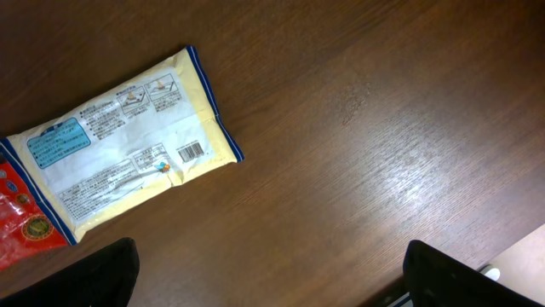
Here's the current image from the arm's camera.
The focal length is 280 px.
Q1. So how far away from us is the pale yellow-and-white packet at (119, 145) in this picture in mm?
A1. roughly 299 mm

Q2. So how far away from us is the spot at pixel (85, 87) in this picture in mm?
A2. roughly 311 mm

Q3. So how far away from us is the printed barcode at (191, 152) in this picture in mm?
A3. roughly 305 mm

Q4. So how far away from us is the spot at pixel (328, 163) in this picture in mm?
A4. roughly 353 mm

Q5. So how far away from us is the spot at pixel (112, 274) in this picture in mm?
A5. roughly 80 mm

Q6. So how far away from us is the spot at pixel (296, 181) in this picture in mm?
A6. roughly 354 mm

